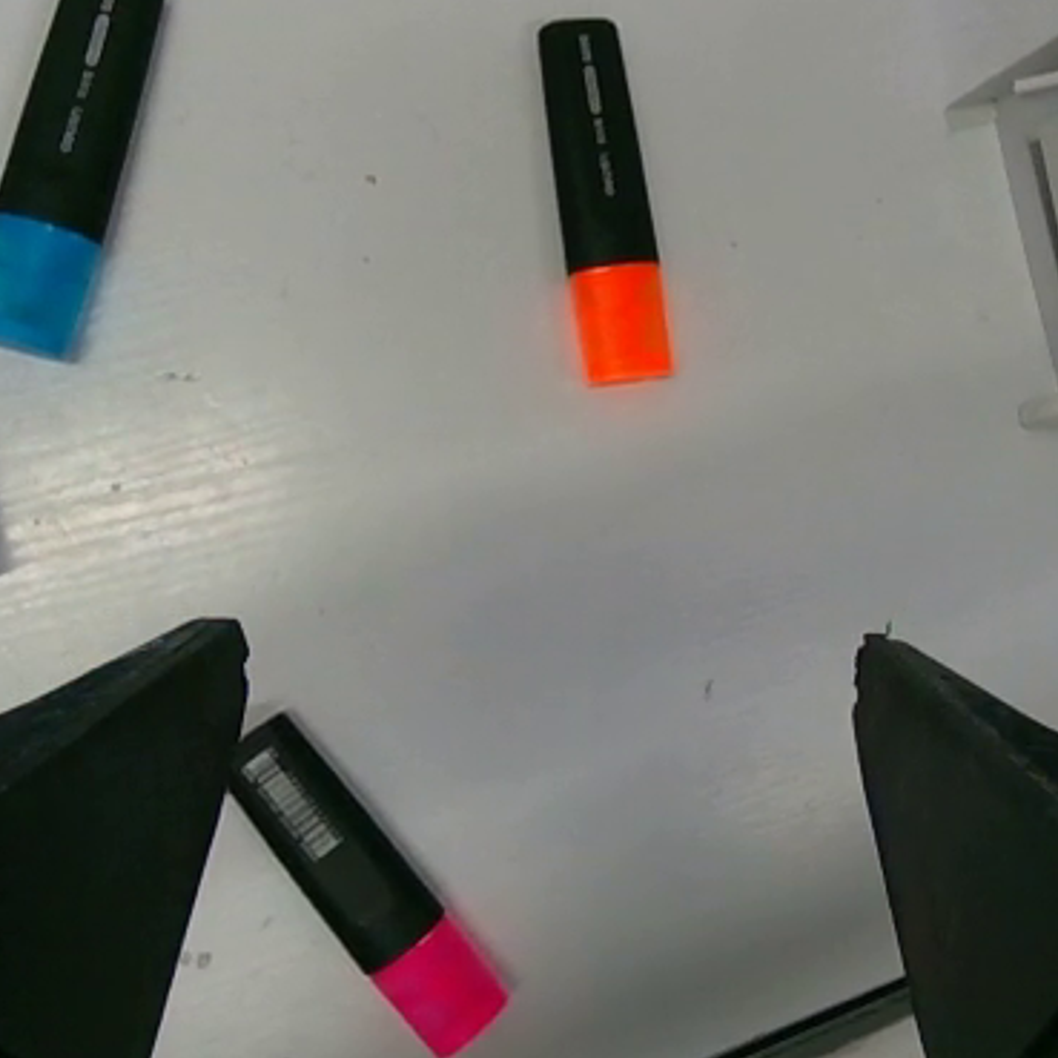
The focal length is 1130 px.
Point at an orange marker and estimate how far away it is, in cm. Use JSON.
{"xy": [609, 239], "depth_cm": 31.8}
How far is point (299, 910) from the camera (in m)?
0.31
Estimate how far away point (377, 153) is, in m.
0.32
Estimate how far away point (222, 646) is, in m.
0.14
